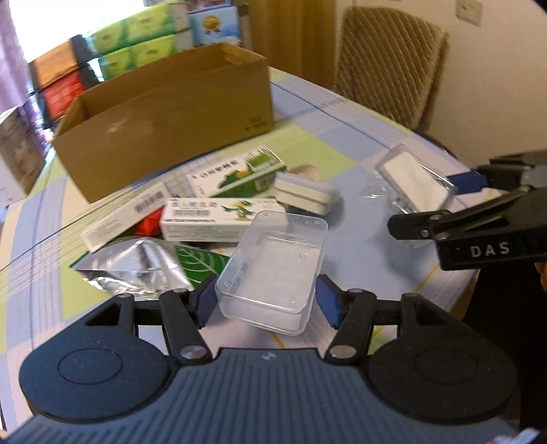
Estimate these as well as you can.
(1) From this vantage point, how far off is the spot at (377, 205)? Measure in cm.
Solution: 29 cm
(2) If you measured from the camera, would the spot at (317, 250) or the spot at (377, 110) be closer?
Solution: The spot at (317, 250)
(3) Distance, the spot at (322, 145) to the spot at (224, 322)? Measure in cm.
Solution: 29 cm
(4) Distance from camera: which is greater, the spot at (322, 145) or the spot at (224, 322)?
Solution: The spot at (322, 145)
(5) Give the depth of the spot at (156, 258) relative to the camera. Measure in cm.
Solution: 21 cm
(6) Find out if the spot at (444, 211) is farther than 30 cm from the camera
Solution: No
